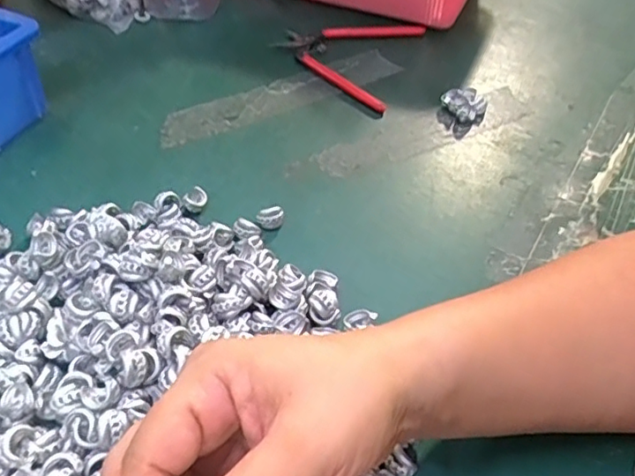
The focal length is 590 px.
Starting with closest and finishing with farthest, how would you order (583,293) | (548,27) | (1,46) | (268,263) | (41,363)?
(583,293) < (41,363) < (268,263) < (1,46) < (548,27)

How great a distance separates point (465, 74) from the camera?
1.716 ft

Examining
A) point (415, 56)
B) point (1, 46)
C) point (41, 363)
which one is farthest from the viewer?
point (415, 56)

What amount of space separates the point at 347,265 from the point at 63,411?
0.180 meters

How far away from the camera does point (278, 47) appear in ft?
1.786

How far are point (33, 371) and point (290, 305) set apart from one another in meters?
0.134

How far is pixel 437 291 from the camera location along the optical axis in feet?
1.164

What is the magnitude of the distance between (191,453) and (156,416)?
0.017 metres

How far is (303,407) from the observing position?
18.8 cm

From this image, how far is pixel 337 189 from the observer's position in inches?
16.30

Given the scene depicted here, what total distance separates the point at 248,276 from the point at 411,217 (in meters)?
0.134

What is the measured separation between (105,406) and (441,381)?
0.152 m

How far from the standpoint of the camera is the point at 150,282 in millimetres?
312

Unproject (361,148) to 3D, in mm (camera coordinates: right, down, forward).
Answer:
(33, -68, 447)

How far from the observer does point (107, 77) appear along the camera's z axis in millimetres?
500

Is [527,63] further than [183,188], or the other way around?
[527,63]

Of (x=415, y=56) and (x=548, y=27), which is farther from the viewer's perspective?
(x=548, y=27)

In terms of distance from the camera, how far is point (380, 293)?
1.166ft

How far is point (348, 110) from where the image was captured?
48.3cm

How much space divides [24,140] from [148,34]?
0.182 meters

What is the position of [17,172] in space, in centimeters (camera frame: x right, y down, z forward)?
(-21.0, -4.6, 41.0)

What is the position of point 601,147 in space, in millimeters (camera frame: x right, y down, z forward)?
(229, -73, 471)

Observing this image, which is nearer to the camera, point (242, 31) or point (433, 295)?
point (433, 295)
